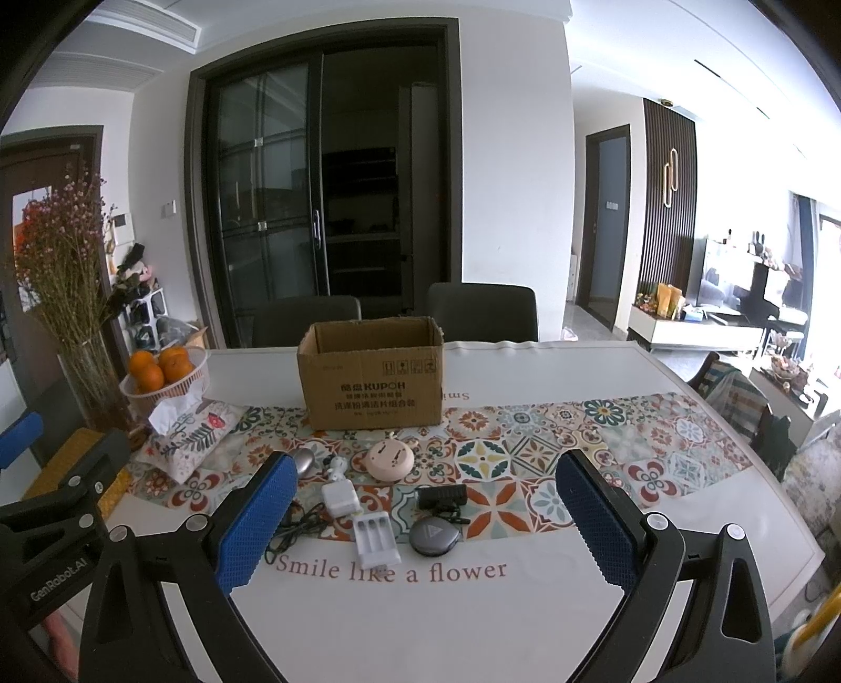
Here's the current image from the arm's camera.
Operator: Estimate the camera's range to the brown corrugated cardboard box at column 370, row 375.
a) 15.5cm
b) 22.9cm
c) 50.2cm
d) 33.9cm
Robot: c
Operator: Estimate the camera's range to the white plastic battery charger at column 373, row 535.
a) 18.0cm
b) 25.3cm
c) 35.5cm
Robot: c
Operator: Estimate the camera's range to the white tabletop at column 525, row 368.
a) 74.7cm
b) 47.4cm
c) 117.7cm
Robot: a
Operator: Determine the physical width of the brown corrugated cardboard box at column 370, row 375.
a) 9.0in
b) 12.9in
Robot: a
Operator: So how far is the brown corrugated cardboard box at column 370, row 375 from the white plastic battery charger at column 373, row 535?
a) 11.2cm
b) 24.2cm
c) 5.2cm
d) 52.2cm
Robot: b
